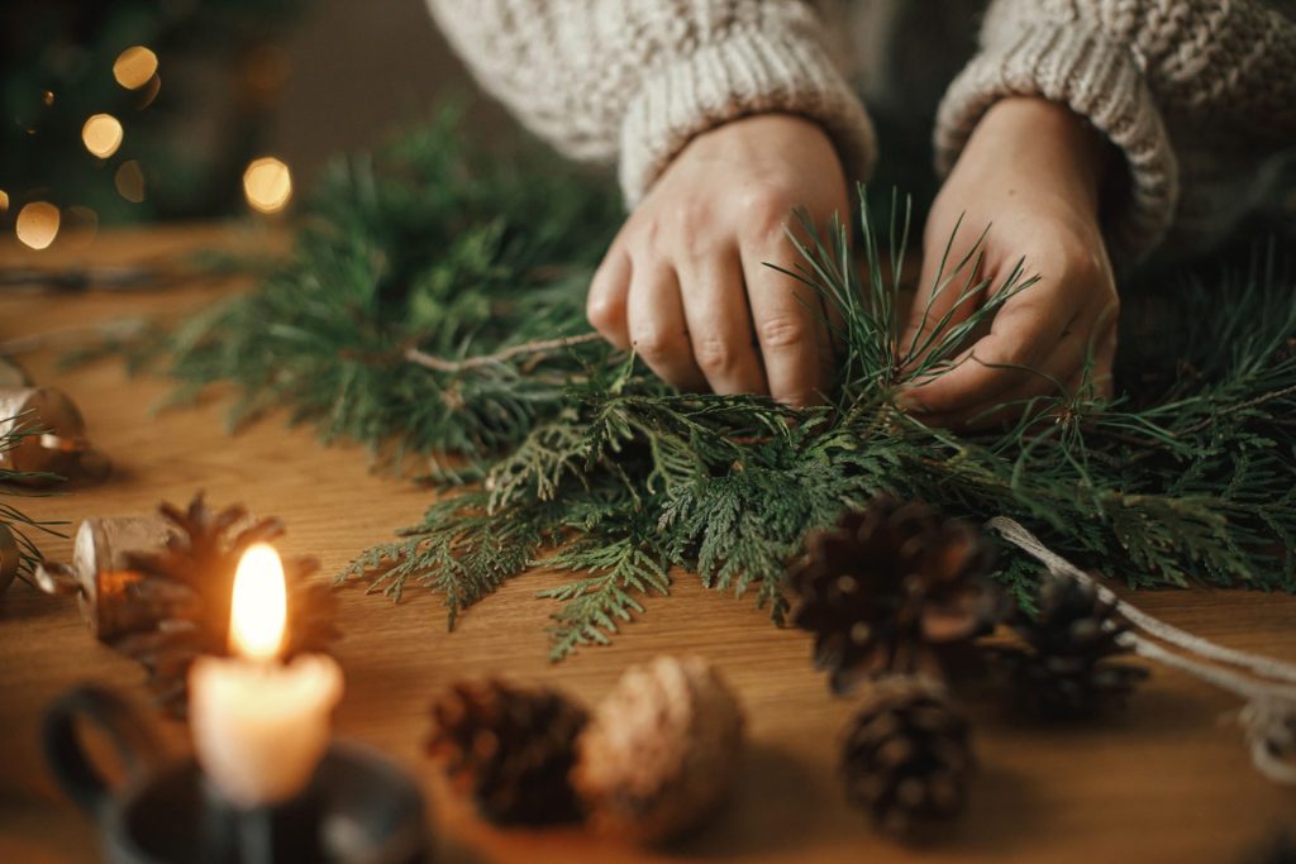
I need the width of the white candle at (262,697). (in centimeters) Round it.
4cm
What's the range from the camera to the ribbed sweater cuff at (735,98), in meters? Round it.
0.59m
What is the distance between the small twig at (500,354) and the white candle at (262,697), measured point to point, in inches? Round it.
10in
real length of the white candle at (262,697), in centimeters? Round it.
6cm
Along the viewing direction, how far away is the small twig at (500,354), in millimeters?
598mm
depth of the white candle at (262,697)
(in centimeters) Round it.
37cm
